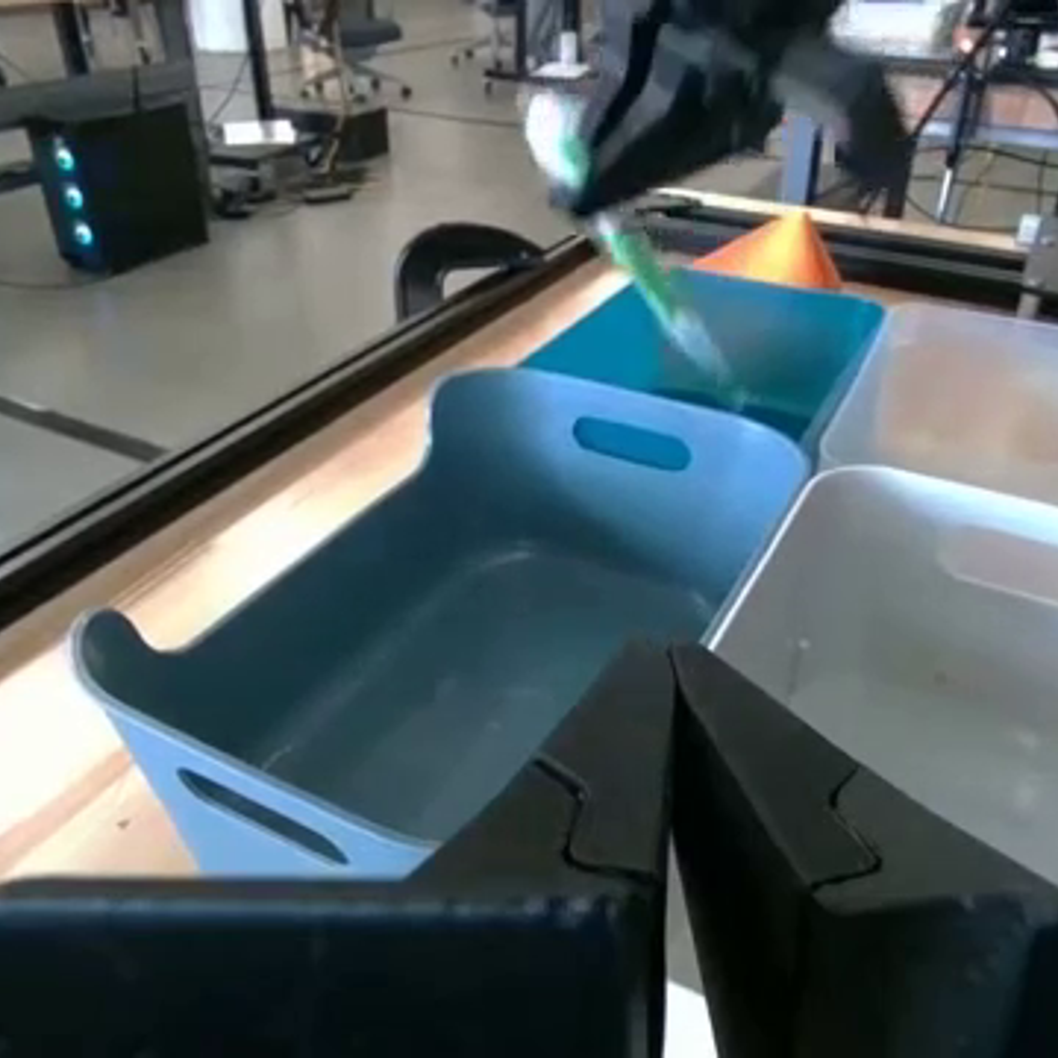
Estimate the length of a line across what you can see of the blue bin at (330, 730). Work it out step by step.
Physical span ≈ 21.4 cm
Opposite edges: (163, 798), (741, 421)
Span in pixels = √((741 − 163)² + (798 − 421)²) = 690 px
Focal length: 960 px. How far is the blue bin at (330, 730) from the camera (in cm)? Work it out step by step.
Depth = focal length × physical span ÷ span in pixels = 960 × 21.4 ÷ 690 = 29.8 cm
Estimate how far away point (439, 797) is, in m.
0.290
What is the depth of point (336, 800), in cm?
28.7
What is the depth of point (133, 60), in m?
3.420
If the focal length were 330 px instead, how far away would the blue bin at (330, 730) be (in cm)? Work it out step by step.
Depth = focal length × physical span ÷ span in pixels = 330 × 21.4 ÷ 690 = 10.2 cm
